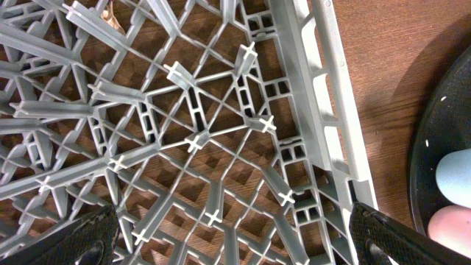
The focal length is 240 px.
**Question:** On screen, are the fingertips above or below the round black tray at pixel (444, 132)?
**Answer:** In the frame, the fingertips are below the round black tray at pixel (444, 132).

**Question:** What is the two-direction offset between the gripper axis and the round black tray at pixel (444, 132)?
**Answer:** It's 23.2 cm right and 4.3 cm down.

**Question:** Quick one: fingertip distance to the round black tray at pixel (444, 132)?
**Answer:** The gap is 28.8 cm.

